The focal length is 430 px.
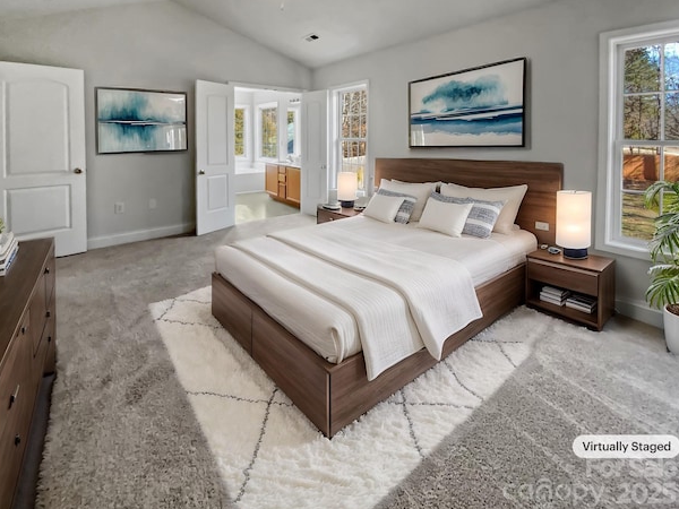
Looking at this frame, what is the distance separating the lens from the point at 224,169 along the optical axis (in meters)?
6.14

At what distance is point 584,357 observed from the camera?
2624 mm

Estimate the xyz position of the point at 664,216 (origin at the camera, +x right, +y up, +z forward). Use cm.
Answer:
(193, 22, 253)

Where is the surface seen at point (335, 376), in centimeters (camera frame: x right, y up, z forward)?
(-2, -54, 189)

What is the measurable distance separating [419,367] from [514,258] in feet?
4.63

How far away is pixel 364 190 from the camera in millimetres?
5988

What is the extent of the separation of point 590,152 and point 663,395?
1.93 m

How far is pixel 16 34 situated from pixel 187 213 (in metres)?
2.63

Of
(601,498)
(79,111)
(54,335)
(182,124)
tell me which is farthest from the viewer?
(182,124)

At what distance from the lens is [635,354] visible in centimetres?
265

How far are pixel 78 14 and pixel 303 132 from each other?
3234 mm

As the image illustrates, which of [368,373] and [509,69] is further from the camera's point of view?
[509,69]

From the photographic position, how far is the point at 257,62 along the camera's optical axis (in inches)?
247

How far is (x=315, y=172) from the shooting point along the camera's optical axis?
267 inches

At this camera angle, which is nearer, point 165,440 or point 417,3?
point 165,440

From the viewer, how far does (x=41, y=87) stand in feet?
14.6

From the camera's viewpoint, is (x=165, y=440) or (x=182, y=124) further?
(x=182, y=124)

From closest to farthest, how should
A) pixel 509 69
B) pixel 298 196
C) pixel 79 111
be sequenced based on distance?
pixel 509 69 < pixel 79 111 < pixel 298 196

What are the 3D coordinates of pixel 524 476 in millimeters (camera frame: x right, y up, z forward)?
(729, -876, 1692)

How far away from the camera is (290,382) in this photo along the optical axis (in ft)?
7.05

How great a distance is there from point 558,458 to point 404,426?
0.65m

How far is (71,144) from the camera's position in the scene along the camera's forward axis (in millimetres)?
4741

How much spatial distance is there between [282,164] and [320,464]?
7.62 meters
